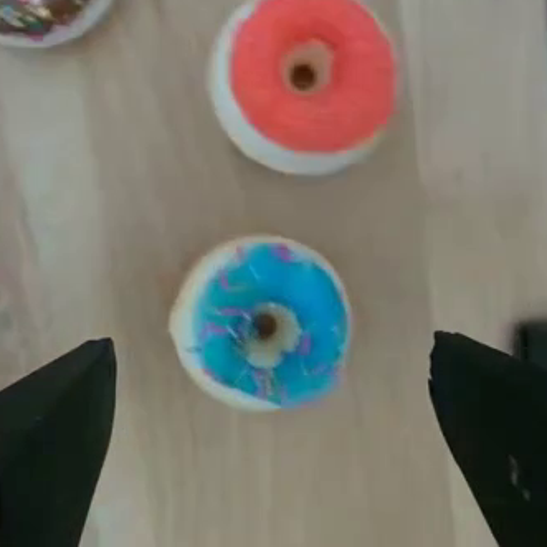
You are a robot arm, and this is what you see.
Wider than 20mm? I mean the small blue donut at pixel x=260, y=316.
Yes.
